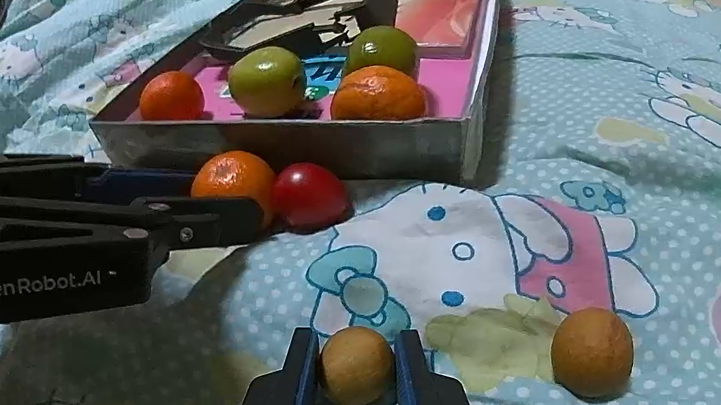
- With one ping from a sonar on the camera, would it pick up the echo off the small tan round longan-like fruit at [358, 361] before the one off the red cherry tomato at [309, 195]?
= yes
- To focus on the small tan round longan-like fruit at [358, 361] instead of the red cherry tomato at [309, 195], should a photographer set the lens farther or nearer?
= nearer
